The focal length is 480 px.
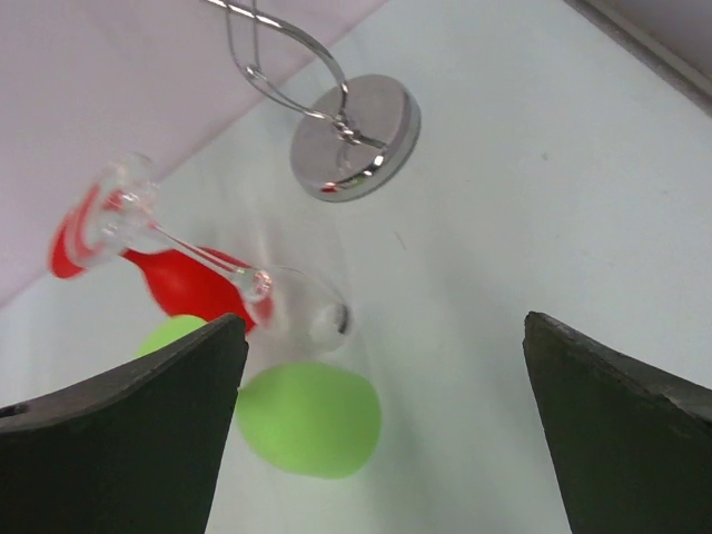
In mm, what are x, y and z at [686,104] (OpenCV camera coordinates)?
(245, -121, 337)

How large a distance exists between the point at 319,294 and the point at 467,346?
0.154 meters

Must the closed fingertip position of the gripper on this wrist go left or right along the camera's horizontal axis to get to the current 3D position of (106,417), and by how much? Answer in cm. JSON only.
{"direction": "left", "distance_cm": 4.9}

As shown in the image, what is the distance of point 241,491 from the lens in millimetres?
405

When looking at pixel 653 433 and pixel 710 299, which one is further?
pixel 710 299

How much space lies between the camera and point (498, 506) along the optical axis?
0.298 metres

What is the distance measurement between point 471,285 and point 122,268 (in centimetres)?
47.2

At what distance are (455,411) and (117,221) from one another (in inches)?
9.70

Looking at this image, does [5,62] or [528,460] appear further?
[5,62]

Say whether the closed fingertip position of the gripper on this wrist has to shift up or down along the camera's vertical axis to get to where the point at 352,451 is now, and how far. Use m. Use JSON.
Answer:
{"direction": "down", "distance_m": 0.113}

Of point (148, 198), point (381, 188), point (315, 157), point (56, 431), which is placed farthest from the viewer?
point (315, 157)

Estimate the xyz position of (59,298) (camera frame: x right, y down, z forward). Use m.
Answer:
(-0.411, 0.044, 0.687)

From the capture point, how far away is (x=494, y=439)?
0.315m

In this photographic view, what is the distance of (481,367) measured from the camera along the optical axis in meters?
0.340

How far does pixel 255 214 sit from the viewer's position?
1.776ft

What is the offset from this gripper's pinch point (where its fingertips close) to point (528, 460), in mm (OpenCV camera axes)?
(103, 106, 150)

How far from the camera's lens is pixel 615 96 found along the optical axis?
0.368 meters

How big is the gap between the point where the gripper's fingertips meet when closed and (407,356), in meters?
0.233

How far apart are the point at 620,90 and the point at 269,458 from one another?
1.244 feet

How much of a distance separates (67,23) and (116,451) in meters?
0.569

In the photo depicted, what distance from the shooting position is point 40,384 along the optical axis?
2.053ft

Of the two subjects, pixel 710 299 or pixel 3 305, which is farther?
pixel 3 305

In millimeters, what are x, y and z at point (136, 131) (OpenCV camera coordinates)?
(-274, -169, 614)

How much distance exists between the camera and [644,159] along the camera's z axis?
0.336 metres

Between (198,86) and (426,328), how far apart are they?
0.425 meters

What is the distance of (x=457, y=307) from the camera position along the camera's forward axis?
368 mm

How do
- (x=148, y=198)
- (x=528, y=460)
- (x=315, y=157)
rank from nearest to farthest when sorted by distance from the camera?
1. (x=148, y=198)
2. (x=528, y=460)
3. (x=315, y=157)
